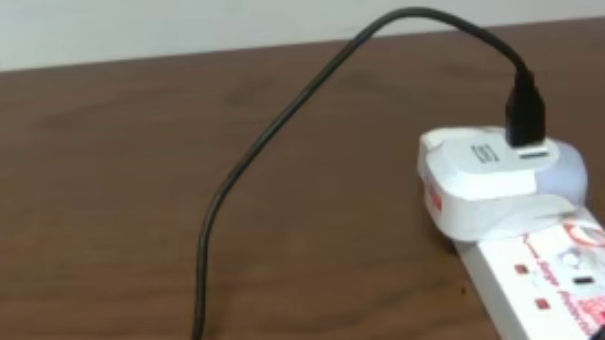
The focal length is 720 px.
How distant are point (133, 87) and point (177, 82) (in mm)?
36

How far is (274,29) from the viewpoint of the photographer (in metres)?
0.616

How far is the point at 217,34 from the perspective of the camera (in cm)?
61.1

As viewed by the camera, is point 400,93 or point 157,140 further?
point 400,93

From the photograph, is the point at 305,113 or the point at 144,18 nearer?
the point at 305,113

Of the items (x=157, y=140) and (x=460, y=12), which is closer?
(x=157, y=140)

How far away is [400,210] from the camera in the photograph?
414 millimetres

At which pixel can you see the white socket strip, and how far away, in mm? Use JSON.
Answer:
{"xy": [592, 290], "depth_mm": 322}

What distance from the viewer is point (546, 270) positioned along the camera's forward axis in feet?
1.092

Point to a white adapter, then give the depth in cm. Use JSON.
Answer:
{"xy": [504, 179], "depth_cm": 34.3}

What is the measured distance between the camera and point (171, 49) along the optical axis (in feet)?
2.010

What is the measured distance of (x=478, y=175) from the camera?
0.343 meters

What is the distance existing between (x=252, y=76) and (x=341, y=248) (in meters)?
0.224

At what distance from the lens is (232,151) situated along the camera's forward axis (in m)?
0.476

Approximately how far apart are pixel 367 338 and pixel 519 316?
66 millimetres

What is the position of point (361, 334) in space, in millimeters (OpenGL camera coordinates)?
(26, -76, -337)

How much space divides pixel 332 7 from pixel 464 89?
0.144 m

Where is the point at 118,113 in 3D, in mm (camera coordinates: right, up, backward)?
(-140, 43, -527)

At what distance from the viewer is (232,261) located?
382mm
